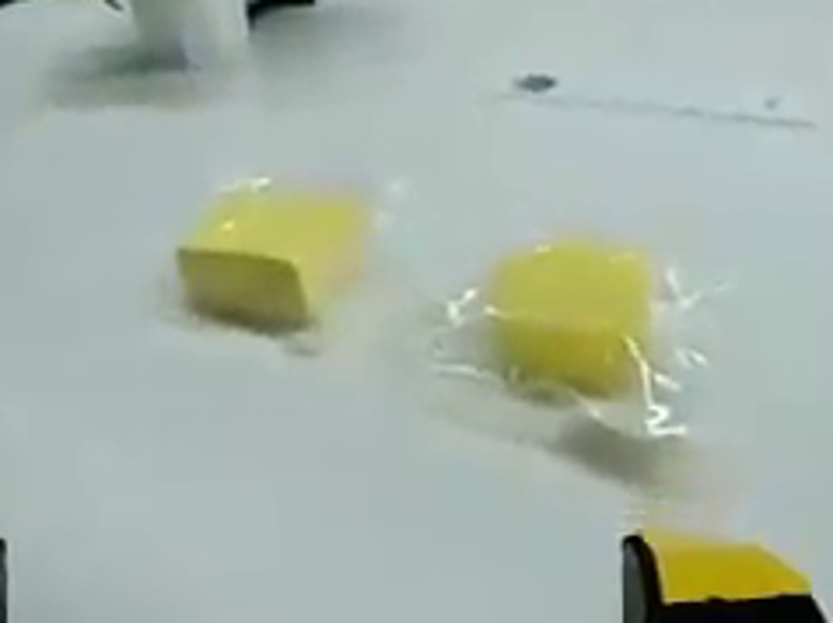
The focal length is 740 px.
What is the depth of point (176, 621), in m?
0.252
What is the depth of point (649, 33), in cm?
71.9
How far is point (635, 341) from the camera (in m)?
0.300
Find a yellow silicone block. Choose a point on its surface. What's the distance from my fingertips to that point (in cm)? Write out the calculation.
Where the fingertips would meet: pixel (373, 526), depth ≈ 12.8 cm
Yellow silicone block: pixel (264, 260), depth ≈ 39.8 cm
Ahead = object depth − fingertip depth = 39.8 − 12.8 = 27.0 cm
Right of the fingertips ≈ -3.7 cm
Down from the fingertips ≈ -3.6 cm
Straight-line distance = √(ahead² + right² + down²) = √(27.0² + (-3.7)² + (-3.6)²) = 27.5 cm
